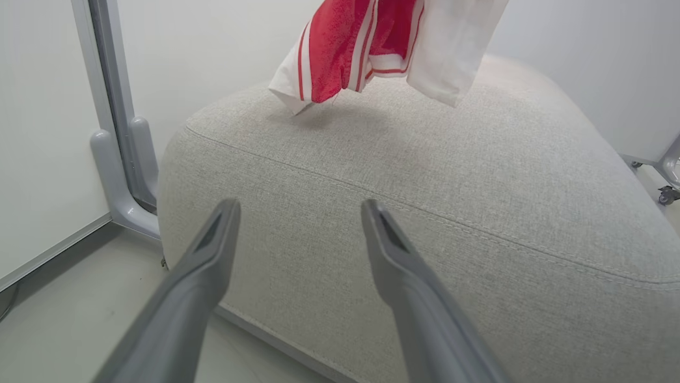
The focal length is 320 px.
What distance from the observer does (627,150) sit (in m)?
1.171

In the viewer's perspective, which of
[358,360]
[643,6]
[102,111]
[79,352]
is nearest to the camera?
[358,360]

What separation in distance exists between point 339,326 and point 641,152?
1.384 m

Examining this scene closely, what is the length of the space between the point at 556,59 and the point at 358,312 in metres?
1.213

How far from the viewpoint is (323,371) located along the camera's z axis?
0.398m

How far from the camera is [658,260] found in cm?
24.9

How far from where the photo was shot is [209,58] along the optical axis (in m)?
0.689

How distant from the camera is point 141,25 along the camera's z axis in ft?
1.679

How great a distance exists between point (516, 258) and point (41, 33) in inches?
24.02

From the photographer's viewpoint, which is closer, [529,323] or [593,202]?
[529,323]

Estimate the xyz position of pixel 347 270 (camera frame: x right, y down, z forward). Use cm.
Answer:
(0.7, 7.2, 29.0)

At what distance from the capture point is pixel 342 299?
30.6 cm

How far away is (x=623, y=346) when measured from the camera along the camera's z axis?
0.234m

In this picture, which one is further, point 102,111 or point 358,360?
point 102,111

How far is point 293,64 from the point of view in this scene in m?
0.336

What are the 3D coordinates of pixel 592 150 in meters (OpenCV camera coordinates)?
(0.282, -0.046, 0.371)

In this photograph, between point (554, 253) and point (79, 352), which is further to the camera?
point (79, 352)

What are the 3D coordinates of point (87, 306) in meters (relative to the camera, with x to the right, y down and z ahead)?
(-0.421, 0.193, 0.486)

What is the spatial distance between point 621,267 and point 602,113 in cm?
119.0

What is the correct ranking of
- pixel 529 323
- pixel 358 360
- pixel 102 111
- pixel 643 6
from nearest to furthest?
pixel 529 323, pixel 358 360, pixel 102 111, pixel 643 6

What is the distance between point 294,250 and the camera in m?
0.306

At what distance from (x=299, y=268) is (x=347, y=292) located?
0.052 meters

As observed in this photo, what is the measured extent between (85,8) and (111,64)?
0.090 m
